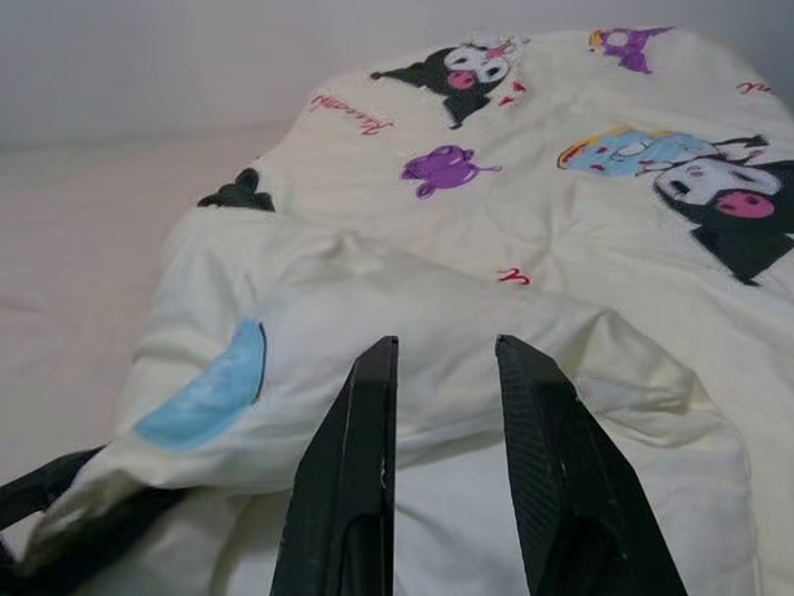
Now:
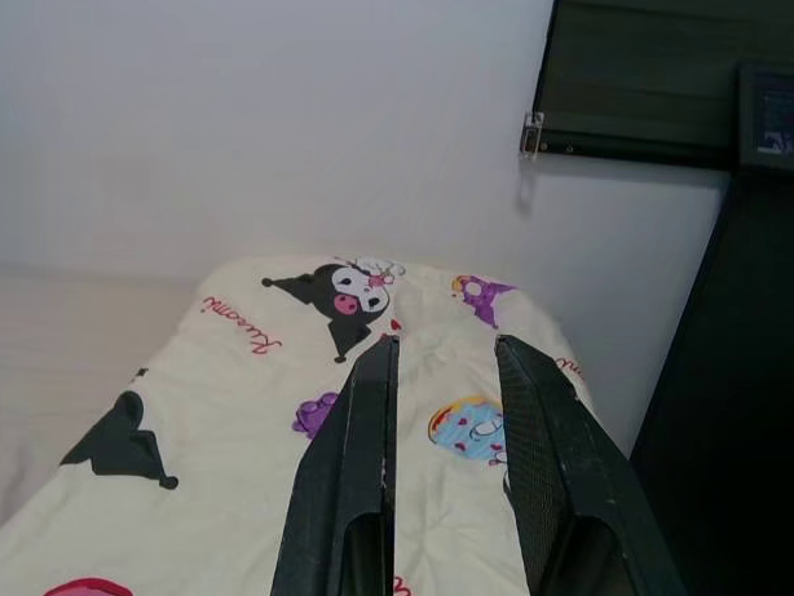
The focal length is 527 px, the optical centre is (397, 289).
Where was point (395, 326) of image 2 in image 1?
[518, 88]
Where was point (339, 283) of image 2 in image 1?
[453, 63]
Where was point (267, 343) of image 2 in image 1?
[377, 126]
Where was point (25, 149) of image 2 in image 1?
[147, 5]
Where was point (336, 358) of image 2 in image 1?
[452, 127]
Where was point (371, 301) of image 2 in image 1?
[490, 72]
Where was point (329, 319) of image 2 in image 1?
[443, 97]
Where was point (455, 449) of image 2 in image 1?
[591, 169]
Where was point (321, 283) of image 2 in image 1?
[433, 67]
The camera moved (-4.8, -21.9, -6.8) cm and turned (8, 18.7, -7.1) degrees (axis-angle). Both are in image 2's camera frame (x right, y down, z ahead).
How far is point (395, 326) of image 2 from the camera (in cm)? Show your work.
Match in image 1: (518, 88)
Lens distortion: small
Without the rotation = (518, 88) rotated by (-8, -18.7, 7.1) degrees = (361, 178)
Disparity in y = 178 - 326 = -148 px
Pixels from centre = 178 - 289 = -111 px
Depth = (focal length * move down - pixels from centre * move ahead) / disparity = (527 * (-21.9) - (-111) * (-6.8)) / (-148) = (-11541.3 - 754.8) / (-148) = -12296.1 / (-148) = 83.1 cm
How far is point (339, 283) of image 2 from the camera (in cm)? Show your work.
Match in image 1: (453, 63)
Lens distortion: small
Without the rotation = (453, 63) rotated by (-8, -18.7, 7.1) degrees = (303, 142)
Disparity in y = 142 - 283 = -141 px
Pixels from centre = 142 - 289 = -147 px
Depth = (focal length * move down - pixels from centre * move ahead) / disparity = (527 * (-21.9) - (-147) * (-6.8)) / (-141) = (-11541.3 - 999.6) / (-141) = -12540.9 / (-141) = 88.9 cm
